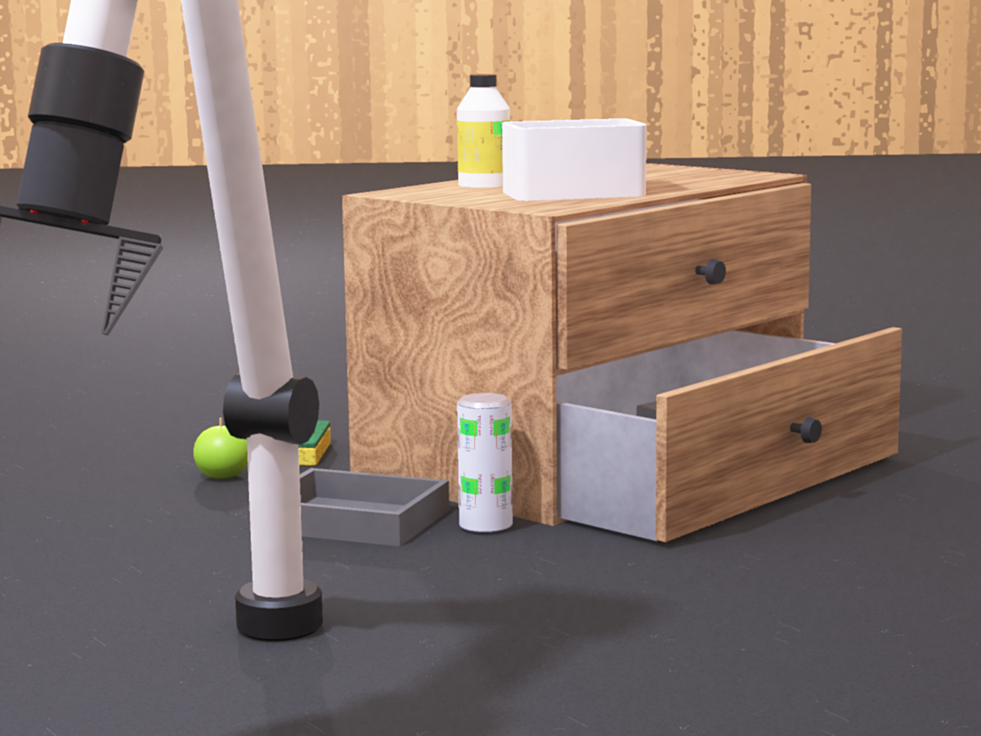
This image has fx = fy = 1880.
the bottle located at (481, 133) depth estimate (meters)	2.07
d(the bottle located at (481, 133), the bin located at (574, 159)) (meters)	0.15
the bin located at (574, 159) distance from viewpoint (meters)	1.96
